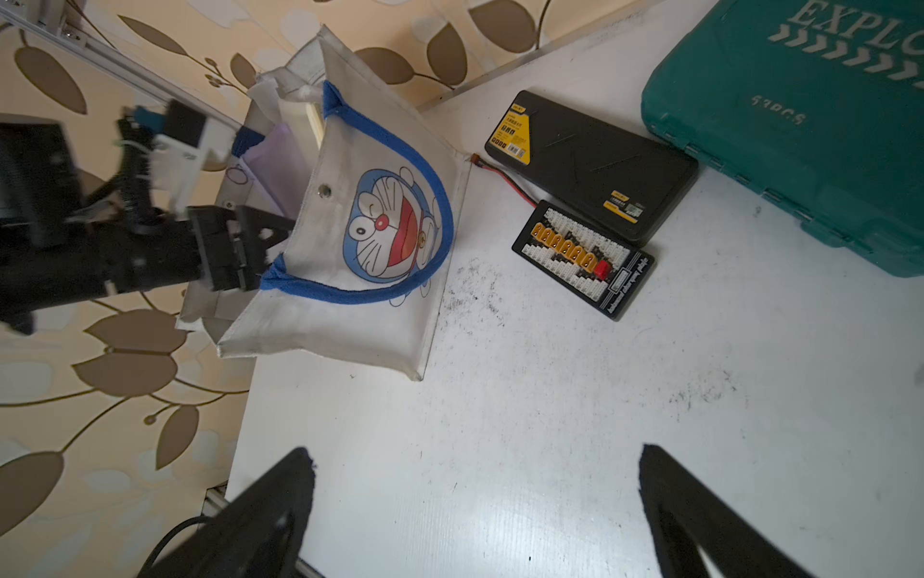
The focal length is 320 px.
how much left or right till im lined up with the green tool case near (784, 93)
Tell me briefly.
Just about 9.3 inches to the right.
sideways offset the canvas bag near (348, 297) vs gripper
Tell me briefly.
Something like 4.6 inches to the left.
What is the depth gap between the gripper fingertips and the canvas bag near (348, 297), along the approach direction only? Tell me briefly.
It's 7.9 inches.
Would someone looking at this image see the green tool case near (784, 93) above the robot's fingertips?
Yes.
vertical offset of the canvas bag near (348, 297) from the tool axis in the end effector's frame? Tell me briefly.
Go 2.3 inches down.
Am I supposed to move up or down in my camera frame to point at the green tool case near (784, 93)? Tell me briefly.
Move up in the image.
